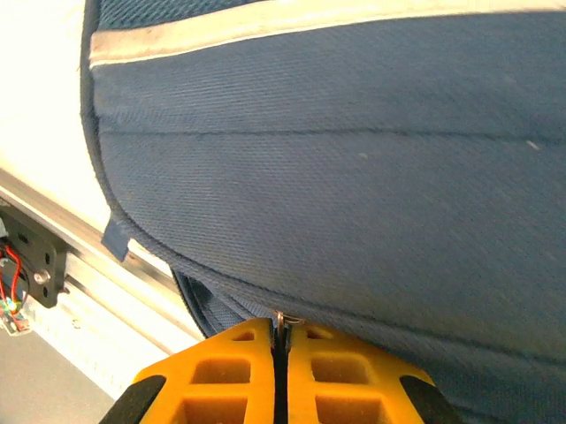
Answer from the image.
Prompt: The surface at (x=425, y=377) or the surface at (x=37, y=382), which one's closer?
Response: The surface at (x=425, y=377).

Prompt: Can you tell how far the surface at (x=30, y=49) is from the camera?
Response: ~26.1cm.

Prompt: Estimate depth: the surface at (x=97, y=240).
Response: ~27.3cm.

Prompt: Which object has the greater depth, the surface at (x=121, y=238) or the surface at (x=319, y=367)?
Response: The surface at (x=121, y=238).

Prompt: How far do you reckon the surface at (x=319, y=367) is from the surface at (x=121, y=238)?
Response: ~22.5cm.

